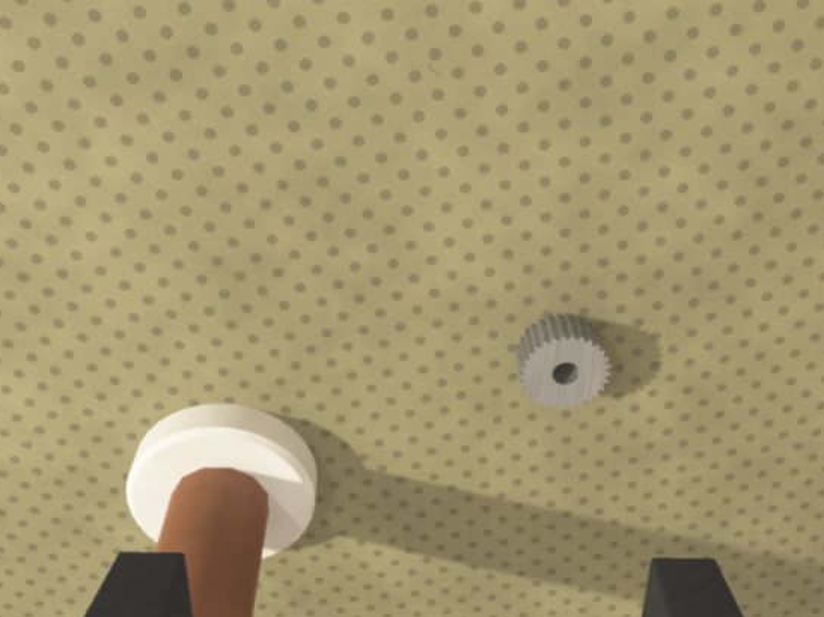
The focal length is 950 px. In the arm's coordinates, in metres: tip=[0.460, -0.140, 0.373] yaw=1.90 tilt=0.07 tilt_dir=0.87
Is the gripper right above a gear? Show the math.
Gear: pixel (562, 361)
Spot straight below the gripper: (403, 20)
Error right in the image ≈ 0.072 m
Error up in the image ≈ -0.149 m
Image right, in the arm's axes = (cos(yaw), sin(yaw)) = (cos(1.90), sin(1.90)) = (-0.323, 0.946)
Image up, in the arm's axes = (-sin(yaw), cos(yaw)) = (-0.946, -0.323)
Move = error right * image right + error up * image up = 0.072 * (-0.323, 0.946) + (-0.149) * (-0.946, -0.323) = (0.118, 0.116) m
Target = tip + move = (0.460, -0.140) + (0.118, 0.116) = (0.578, -0.024) m
Distance to move = sqrt(0.118^2 + 0.116^2) = 0.165 m
Lined up (within 0.02 m)? 0.165 >= 0.02, so no
